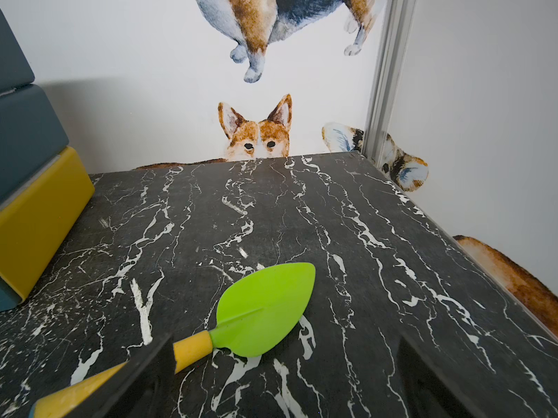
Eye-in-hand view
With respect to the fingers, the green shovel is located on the left.
